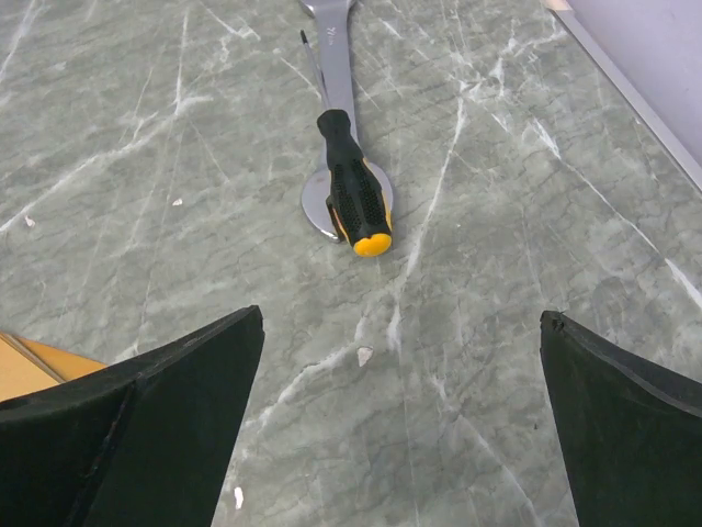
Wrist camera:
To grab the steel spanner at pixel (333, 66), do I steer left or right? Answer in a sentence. To center on the steel spanner at pixel (333, 66), the arm must translate left.
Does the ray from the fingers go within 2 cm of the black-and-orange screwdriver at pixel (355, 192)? No
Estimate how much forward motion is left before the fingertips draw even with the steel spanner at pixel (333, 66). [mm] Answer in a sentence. The approach-axis offset between the TCP and the steel spanner at pixel (333, 66) is 204 mm.
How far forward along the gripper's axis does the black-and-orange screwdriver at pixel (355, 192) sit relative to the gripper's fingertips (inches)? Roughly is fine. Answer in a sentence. For the fingertips to be even with the black-and-orange screwdriver at pixel (355, 192), the arm must advance 3 in.
